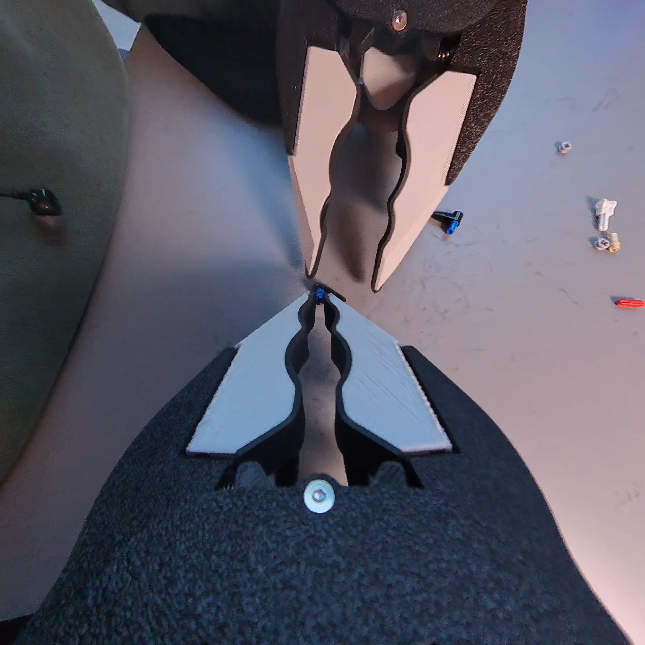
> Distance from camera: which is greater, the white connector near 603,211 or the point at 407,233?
the white connector near 603,211
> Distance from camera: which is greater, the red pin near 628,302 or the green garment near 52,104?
the red pin
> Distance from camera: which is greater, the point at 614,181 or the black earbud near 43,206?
the point at 614,181
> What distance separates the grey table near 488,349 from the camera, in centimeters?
17.0cm
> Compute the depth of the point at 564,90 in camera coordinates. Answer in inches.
8.9in
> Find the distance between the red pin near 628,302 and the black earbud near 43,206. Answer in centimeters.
34.6cm
